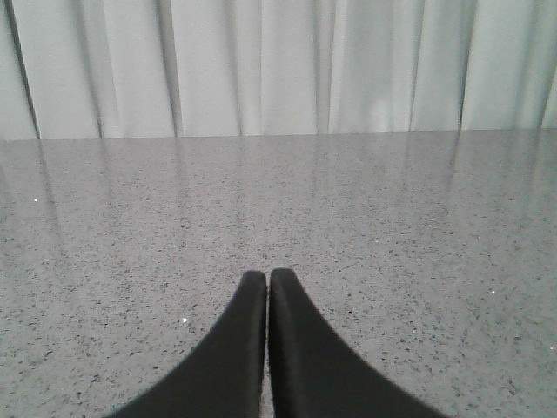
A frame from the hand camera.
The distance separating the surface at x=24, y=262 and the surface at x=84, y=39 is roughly 46.1 cm.
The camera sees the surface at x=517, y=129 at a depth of 76.9 cm.
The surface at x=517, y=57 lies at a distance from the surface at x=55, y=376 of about 78.5 cm.
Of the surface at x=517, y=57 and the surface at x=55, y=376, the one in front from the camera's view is the surface at x=55, y=376.
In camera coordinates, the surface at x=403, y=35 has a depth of 72.6 cm.
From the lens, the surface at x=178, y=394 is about 6.3 cm away.
